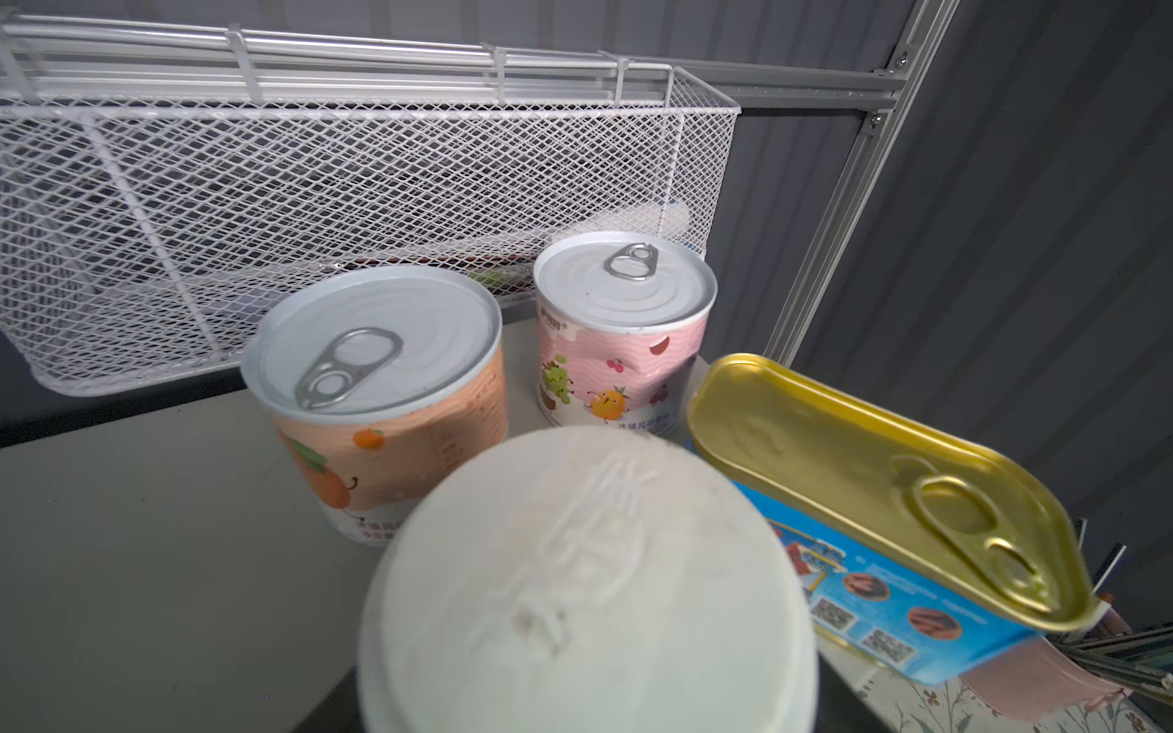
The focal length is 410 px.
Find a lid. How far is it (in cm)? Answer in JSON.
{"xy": [938, 502], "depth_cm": 11.3}
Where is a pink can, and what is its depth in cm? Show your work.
Position in the image: (625, 286)
Edges: (538, 323), (701, 338)
Apparent size = sqrt((701 - 538)^2 + (338 - 323)^2) = 164 px
Physical size: about 6.3 cm
Depth = focal length * physical size / apparent size = 410 * 6.3 / 164 = 15.8 cm
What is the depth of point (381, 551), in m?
0.142
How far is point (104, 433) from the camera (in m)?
0.167
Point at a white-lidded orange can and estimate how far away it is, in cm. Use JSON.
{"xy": [372, 370], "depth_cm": 12.1}
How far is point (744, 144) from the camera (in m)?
0.467
